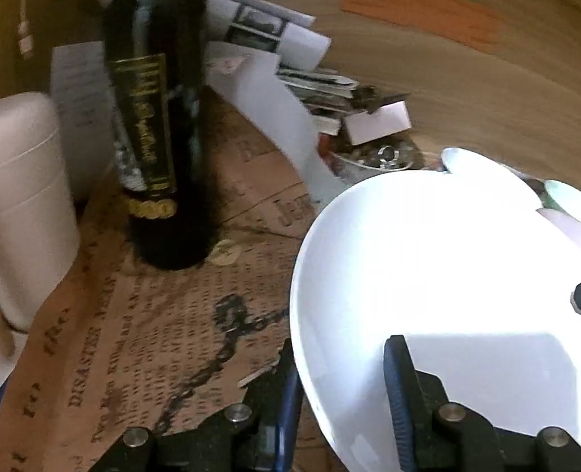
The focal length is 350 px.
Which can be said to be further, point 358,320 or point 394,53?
point 394,53

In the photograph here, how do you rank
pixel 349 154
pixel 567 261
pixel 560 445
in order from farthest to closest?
pixel 349 154
pixel 567 261
pixel 560 445

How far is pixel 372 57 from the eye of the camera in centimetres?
37.8

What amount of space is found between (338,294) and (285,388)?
0.171ft

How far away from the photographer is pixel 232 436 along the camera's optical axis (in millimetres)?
70

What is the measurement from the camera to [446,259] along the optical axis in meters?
0.17

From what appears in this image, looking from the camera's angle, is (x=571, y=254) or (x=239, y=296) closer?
(x=571, y=254)

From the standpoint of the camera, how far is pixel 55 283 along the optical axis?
0.18 meters

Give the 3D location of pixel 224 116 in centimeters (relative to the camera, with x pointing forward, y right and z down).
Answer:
(24.7, -5.1, -8.9)

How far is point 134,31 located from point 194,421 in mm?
216

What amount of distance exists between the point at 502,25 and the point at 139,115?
0.44 meters

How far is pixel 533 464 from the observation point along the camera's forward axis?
0.170 ft

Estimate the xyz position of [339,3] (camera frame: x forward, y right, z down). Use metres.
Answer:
(0.339, 0.046, -0.276)

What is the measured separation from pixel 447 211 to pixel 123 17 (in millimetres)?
224

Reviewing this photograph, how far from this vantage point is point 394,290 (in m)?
0.15

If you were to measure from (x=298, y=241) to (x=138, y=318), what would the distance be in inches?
5.54

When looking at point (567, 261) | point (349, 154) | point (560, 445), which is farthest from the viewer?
point (349, 154)

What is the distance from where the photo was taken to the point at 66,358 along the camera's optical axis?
180 millimetres

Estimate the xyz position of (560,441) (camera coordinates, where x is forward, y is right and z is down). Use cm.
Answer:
(5.1, 6.1, 4.8)

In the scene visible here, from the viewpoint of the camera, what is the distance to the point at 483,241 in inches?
6.95

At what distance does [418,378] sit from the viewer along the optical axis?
9.0 cm

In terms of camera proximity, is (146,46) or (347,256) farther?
(146,46)

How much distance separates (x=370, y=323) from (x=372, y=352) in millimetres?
13
